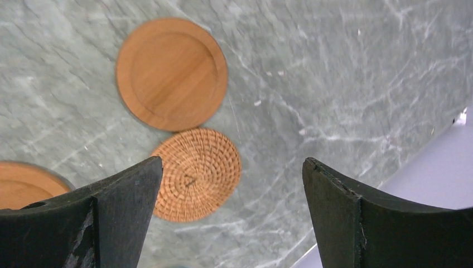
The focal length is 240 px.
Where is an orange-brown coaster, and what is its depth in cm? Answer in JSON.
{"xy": [171, 64], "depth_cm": 19.5}
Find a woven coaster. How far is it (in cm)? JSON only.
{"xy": [199, 154], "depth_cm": 23.0}
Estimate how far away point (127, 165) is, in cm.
20.5
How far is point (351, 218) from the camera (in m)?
0.08
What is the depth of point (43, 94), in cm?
16.5
